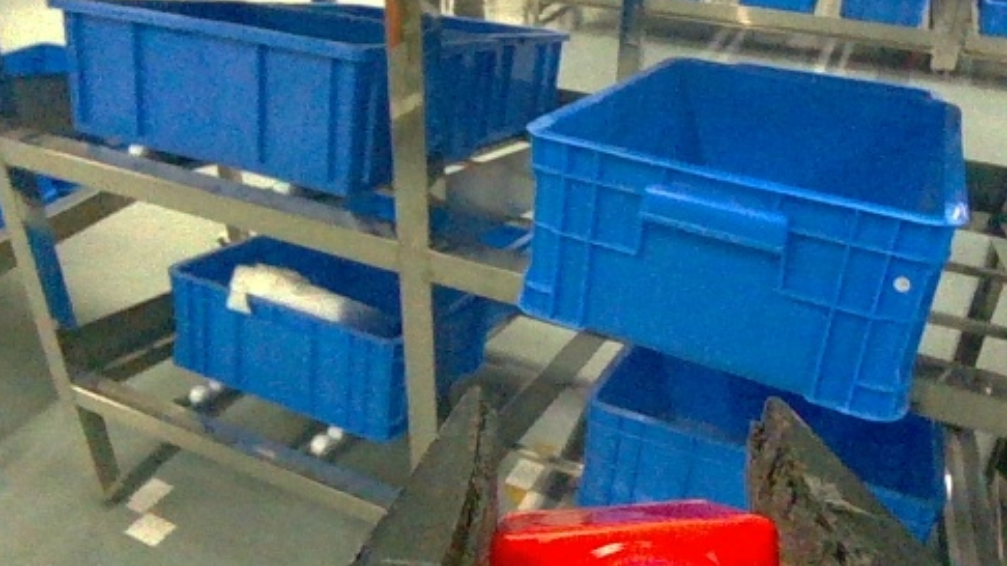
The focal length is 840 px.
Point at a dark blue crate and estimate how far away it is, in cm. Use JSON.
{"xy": [786, 200], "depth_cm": 57.9}
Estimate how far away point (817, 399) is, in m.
0.625
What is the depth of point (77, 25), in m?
1.046
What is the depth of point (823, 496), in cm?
7.7
